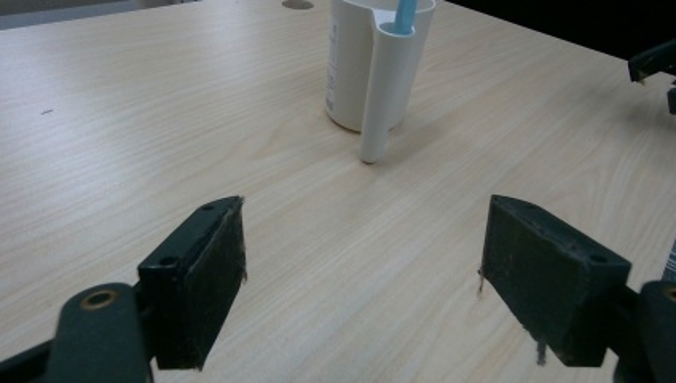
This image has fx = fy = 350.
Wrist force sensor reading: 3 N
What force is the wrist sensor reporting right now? The wrist force sensor reads 3 N.
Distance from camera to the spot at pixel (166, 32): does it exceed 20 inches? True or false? False.
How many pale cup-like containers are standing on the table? There is one.
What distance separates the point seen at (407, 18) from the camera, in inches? Approx. 7.4 inches.
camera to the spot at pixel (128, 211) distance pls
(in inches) Approx. 8.2 inches.
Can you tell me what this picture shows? A robot gripper's two dark jaws are open over a light wood-grain table, with a pale container and a tube attached to its side standing beyond them.
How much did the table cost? I can't tell from the photo.
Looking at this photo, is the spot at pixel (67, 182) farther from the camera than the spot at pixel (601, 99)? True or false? False.
